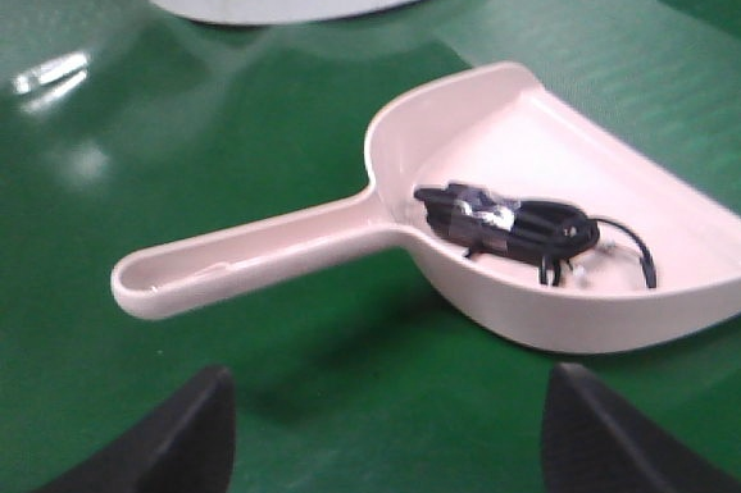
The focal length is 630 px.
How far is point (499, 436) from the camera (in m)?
0.277
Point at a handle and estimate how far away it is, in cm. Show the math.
Position in the image: (160, 282)
Endpoints: (114, 294), (388, 219)
Apparent span = √((388 − 114)² + (294 − 219)²) = 284 px
Real span ≈ 12.5 cm
Depth = focal length × real span / apparent span = 630 × 12.5 / 284 = 27.7 cm
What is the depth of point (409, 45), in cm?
52.9
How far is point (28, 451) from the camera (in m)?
0.325
